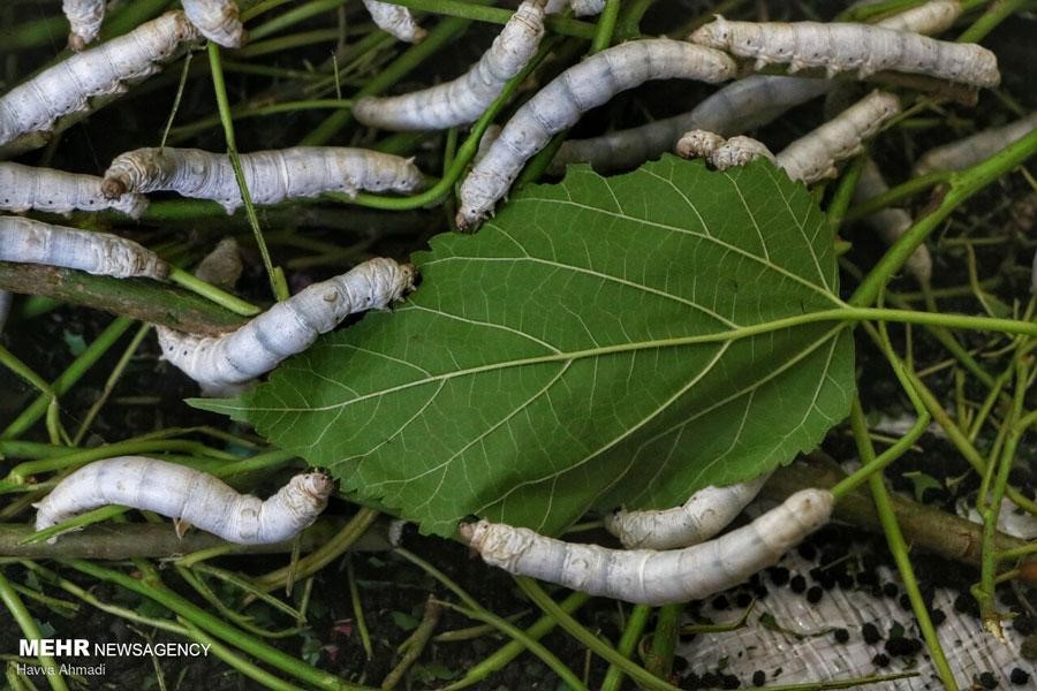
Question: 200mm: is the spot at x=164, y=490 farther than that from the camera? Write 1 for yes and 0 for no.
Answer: 1

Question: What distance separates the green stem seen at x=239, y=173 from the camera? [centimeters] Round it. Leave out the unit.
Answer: 26

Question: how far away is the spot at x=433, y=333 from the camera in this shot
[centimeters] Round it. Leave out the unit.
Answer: 26

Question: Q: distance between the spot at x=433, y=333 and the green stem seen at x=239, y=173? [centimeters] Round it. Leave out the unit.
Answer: 5

